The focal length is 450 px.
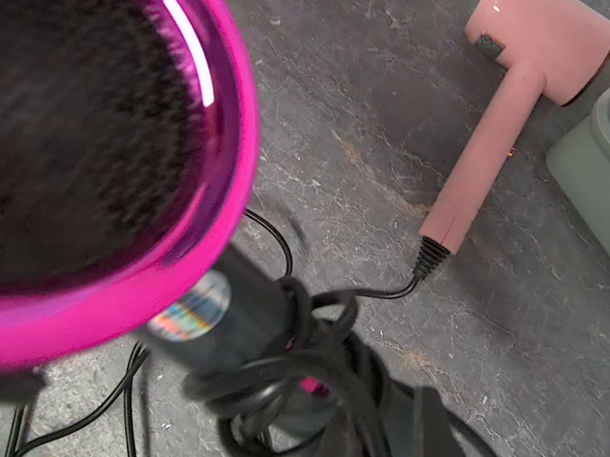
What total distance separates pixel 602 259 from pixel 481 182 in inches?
5.42

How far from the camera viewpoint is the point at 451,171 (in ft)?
1.24

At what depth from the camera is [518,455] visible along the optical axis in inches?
13.68

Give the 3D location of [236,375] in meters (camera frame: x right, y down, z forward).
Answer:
(-0.017, 0.036, 0.130)

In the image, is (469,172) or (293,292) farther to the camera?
(469,172)

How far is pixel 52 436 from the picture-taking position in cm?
34.8

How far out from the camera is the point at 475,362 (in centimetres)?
35.6

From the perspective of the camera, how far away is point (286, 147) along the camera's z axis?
37.9 cm

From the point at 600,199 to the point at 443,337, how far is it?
6.32 inches

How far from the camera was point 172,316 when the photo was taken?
118 millimetres

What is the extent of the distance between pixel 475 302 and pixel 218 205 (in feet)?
1.05

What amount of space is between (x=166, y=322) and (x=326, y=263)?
0.25 m

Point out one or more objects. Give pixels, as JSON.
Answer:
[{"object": "cord", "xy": [273, 384]}]

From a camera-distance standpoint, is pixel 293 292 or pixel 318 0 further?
pixel 318 0

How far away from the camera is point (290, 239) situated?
0.37 meters

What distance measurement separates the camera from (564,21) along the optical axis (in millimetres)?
323

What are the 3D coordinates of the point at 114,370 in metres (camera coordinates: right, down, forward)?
(-0.130, 0.091, 0.357)

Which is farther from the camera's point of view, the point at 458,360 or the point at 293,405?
the point at 458,360
